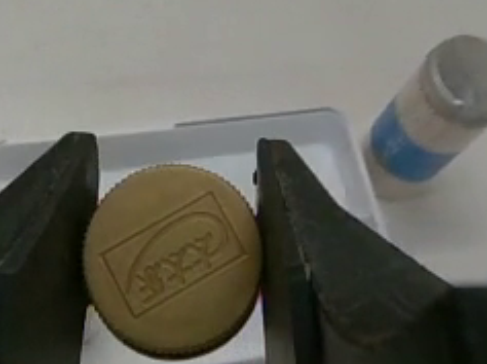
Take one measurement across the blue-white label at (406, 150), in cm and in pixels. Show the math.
Real size ≈ 5.4 cm
Edge pixels: (374, 123), (434, 174)
Size in the image = sqrt((434 - 374)^2 + (174 - 123)^2) = 79 px
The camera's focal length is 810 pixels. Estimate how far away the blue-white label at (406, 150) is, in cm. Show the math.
Distance = focal length * real size / size in the image = 810 * 5.4 / 79 = 55.4 cm
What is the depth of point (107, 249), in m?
0.126
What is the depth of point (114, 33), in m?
0.647
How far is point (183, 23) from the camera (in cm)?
66.5
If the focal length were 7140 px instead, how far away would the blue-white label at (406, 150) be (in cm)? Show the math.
Distance = focal length * real size / size in the image = 7140 * 5.4 / 79 = 488.1 cm
